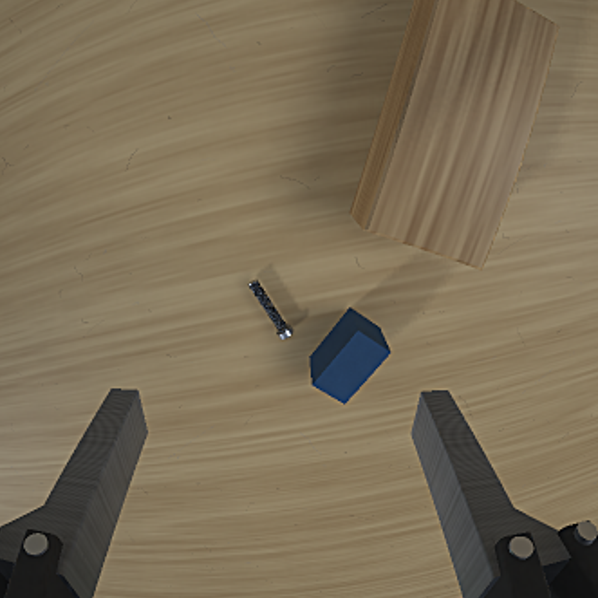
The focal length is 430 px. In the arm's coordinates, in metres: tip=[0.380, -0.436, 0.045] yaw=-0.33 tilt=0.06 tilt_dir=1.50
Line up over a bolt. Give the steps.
Bolt: at (271, 311)
Where the gripper would land: (283, 285)
Error right in the picture ≈ -0.005 m
Error up in the picture ≈ -0.011 m
Picture right, in the arm's axes = (cos(yaw), sin(yaw)) = (cos(-0.33), sin(-0.33)) = (0.946, -0.324)
Picture up, in the arm's axes = (-sin(yaw), cos(yaw)) = (0.324, 0.946)
Move = error right × picture right + error up × picture up = -0.005 × (0.946, -0.324) + (-0.011) × (0.324, 0.946) = (-0.008, -0.009) m
Target = tip + move = (0.380, -0.436) + (-0.008, -0.009) = (0.372, -0.445) m
Distance to move = √((-0.008)² + (-0.009)²) = 0.012 m
Lined up to begin with (within 0.02 m)? 0.012 < 0.02, so yes
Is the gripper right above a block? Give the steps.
Block: at (347, 356)
Where the gripper would land: (283, 285)
Error right in the picture ≈ 0.029 m
Error up in the picture ≈ -0.023 m
Picture right, in the arm's axes = (cos(yaw), sin(yaw)) = (cos(-0.33), sin(-0.33)) = (0.946, -0.324)
Picture up, in the arm's axes = (-sin(yaw), cos(yaw)) = (0.324, 0.946)
Move = error right × picture right + error up × picture up = 0.029 × (0.946, -0.324) + (-0.023) × (0.324, 0.946) = (0.020, -0.031) m
Target = tip + move = (0.380, -0.436) + (0.020, -0.031) = (0.400, -0.467) m
Distance to move = √(0.020² + (-0.031)²) = 0.037 m
Lined up (within 0.02 m)? 0.037 ≥ 0.02, so no
